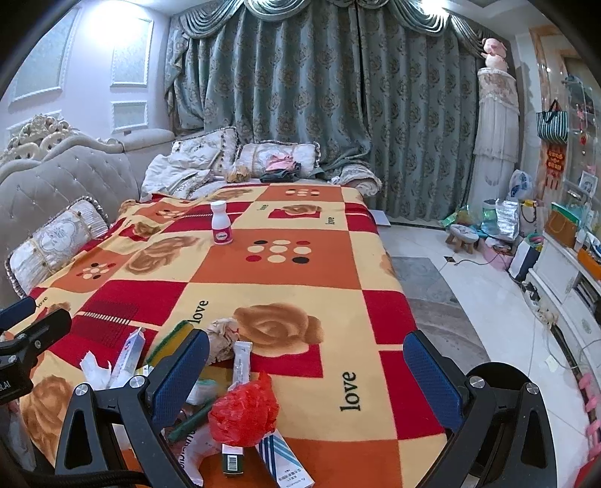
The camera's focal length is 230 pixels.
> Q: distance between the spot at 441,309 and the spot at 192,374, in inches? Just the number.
48.9
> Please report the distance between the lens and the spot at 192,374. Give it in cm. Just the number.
8.7
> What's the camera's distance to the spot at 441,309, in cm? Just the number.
104.2
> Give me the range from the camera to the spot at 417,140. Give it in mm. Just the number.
1715
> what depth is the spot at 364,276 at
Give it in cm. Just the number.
45.0
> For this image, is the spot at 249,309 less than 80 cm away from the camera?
Yes
